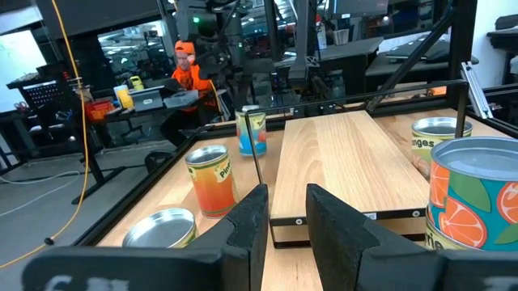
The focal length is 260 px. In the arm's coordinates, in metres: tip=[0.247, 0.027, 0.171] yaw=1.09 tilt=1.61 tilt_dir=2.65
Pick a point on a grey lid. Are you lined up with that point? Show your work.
Grey lid: at (481, 158)
Going straight down, the gripper lands: below the image
Offset right in the image ≈ 0.137 m
Offset up in the image ≈ 0.069 m
Image right, in the arm's axes = (cos(yaw), sin(yaw)) = (cos(1.09), sin(1.09)) = (0.462, 0.887)
Image up, in the arm's axes = (-sin(yaw), cos(yaw)) = (-0.887, 0.462)
Move = offset right × image right + offset up × image up = 0.137 × (0.462, 0.887) + 0.069 × (-0.887, 0.462) = (0.002, 0.153) m
Target = tip + move = (0.247, 0.027) + (0.002, 0.153) = (0.249, 0.180) m
Distance to move = √(0.002² + 0.153²) = 0.153 m
Lined up (within 0.02 m)? 0.153 ≥ 0.02, so no
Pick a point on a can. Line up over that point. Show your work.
Can: at (207, 161)
Going straight down, the gripper lands: below the image
Offset right in the image ≈ -0.101 m
Offset up in the image ≈ 0.263 m
Image right, in the arm's axes = (cos(yaw), sin(yaw)) = (cos(1.09), sin(1.09)) = (0.462, 0.887)
Image up, in the arm's axes = (-sin(yaw), cos(yaw)) = (-0.887, 0.462)
Move = offset right × image right + offset up × image up = -0.101 × (0.462, 0.887) + 0.263 × (-0.887, 0.462) = (-0.280, 0.032) m
Target = tip + move = (0.247, 0.027) + (-0.280, 0.032) = (-0.033, 0.059) m
Distance to move = √((-0.280)² + 0.032²) = 0.282 m
Already lined up (within 0.02 m)? 0.282 ≥ 0.02, so no
